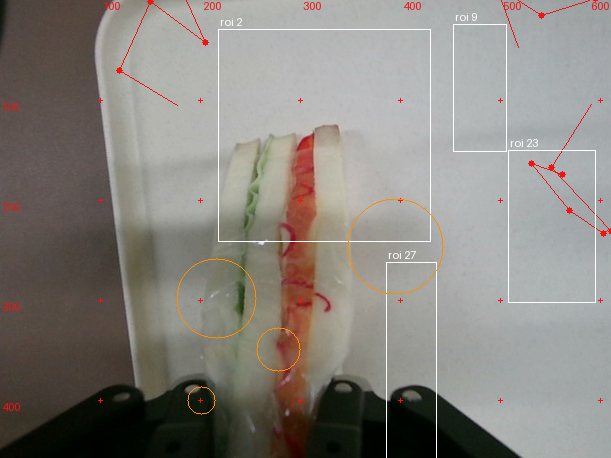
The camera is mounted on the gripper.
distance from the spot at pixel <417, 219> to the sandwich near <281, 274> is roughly 8.3 cm
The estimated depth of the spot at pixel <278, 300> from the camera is 12.8 cm.
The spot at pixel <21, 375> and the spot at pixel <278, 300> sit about 17.8 cm from each other.
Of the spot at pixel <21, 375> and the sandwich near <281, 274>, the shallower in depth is the sandwich near <281, 274>.
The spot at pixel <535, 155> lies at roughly 17.8 cm from the camera.
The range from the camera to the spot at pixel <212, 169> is 19.1 cm.
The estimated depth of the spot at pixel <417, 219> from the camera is 18.6 cm.
